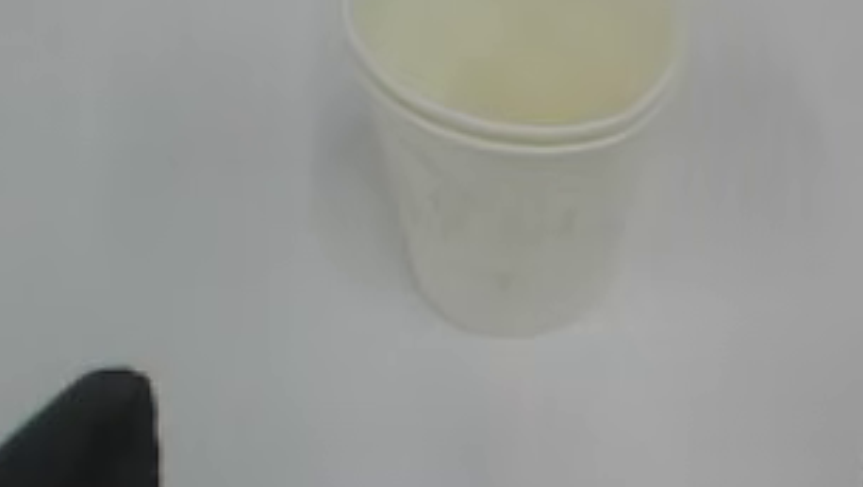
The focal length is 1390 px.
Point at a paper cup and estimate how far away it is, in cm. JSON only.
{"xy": [510, 24], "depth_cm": 33.3}
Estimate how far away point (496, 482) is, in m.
0.315
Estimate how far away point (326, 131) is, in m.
0.385
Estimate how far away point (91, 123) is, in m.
0.386
